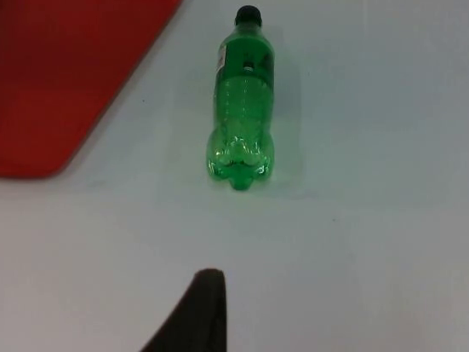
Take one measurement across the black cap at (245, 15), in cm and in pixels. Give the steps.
Actual size ≈ 2.7 cm
Edge pixels: (237, 15), (261, 16)
Size in the image = √((261 − 237)² + (16 − 15)²) = 24 px
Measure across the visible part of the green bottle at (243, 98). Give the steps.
Actual size ≈ 5.6 cm
Edge pixels: (214, 98), (272, 98)
Size in the image = 272 − 214 = 58 px
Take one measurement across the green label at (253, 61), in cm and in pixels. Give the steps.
Actual size ≈ 5.5 cm
Edge pixels: (219, 58), (273, 64)
Size in the image = √((273 − 219)² + (64 − 58)²) = 54 px
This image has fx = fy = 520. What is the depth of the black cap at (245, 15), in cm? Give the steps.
Depth = focal length × actual size ÷ size in the image = 520 × 2.7 ÷ 24 = 58.5 cm
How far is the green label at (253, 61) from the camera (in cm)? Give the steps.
Depth = focal length × actual size ÷ size in the image = 520 × 5.5 ÷ 54 = 53.0 cm
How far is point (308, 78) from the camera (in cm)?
58.3
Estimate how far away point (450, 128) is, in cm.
53.1
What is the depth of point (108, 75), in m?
0.584
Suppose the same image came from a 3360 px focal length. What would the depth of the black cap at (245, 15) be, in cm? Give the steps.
Depth = focal length × actual size ÷ size in the image = 3360 × 2.7 ÷ 24 = 378.0 cm
